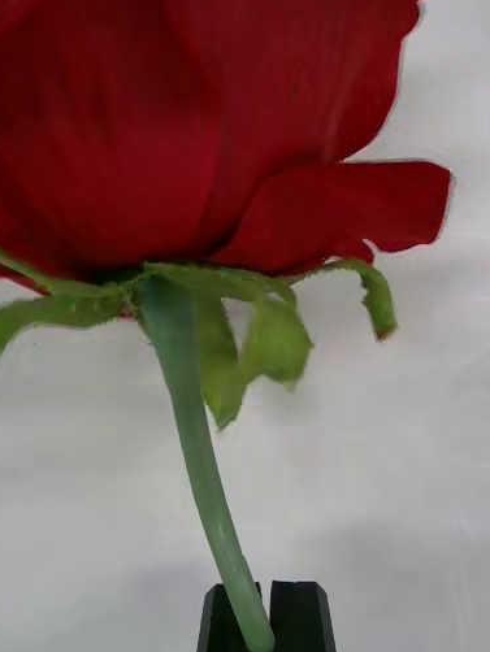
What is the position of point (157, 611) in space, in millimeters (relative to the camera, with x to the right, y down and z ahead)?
(-25, 81, 142)

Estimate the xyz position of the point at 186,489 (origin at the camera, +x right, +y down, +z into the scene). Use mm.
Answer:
(-16, 44, 137)

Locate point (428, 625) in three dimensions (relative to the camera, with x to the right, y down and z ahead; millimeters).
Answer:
(54, 88, 145)

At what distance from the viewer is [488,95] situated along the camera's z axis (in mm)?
126

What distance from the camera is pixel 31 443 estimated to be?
135 mm

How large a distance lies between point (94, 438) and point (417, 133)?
0.114 meters

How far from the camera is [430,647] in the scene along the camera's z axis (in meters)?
0.146

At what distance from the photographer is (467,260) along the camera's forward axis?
13.1 cm

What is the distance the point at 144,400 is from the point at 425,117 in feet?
0.330

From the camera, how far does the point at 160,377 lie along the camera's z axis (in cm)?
13.3

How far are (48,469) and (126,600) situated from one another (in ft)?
0.144

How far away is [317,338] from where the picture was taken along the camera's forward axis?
13.3 centimetres

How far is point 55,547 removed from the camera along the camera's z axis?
0.139 meters

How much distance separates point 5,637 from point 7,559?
2.4cm

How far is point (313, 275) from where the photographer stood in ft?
0.427

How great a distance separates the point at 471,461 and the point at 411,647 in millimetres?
60

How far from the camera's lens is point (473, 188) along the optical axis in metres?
0.129
